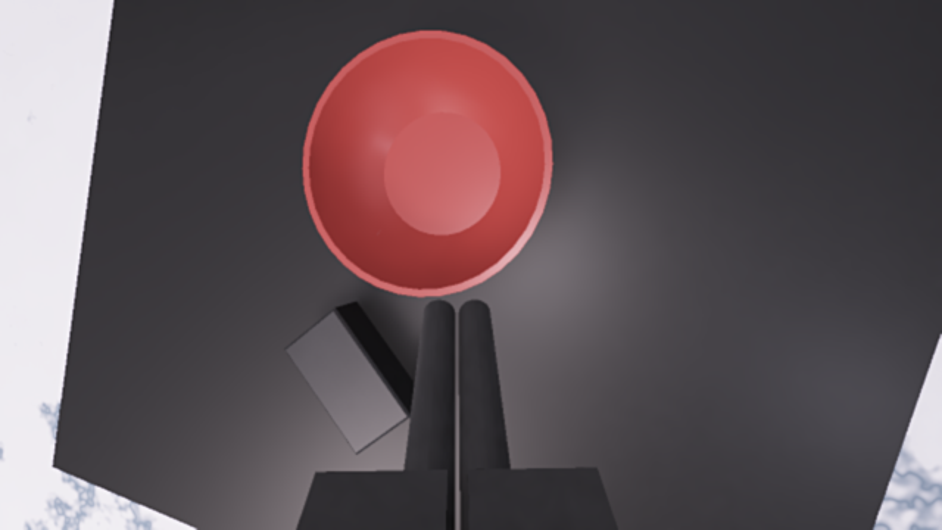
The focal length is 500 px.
Q: Follow the gripper's pointing line: does it get within 2 in of the point at (539, 8)?
A: No.
Q: Which direction along the image's vertical axis must the gripper shift to point at the bowl @ (427, 164)?
A: Up.
Q: For the block @ (353, 374), give the up-or-down offset from the gripper's boresight in the wrist image. Round it.
A: Down: 3 in.
